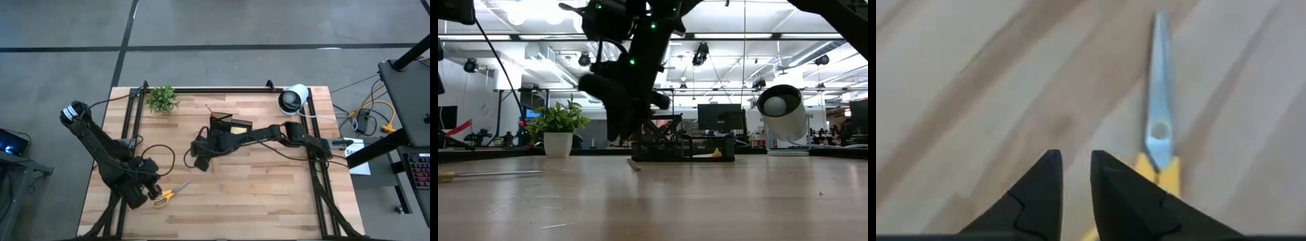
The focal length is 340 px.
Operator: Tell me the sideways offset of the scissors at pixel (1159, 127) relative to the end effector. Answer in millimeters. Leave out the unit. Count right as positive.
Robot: 62
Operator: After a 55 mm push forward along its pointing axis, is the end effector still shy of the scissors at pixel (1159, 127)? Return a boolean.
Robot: True
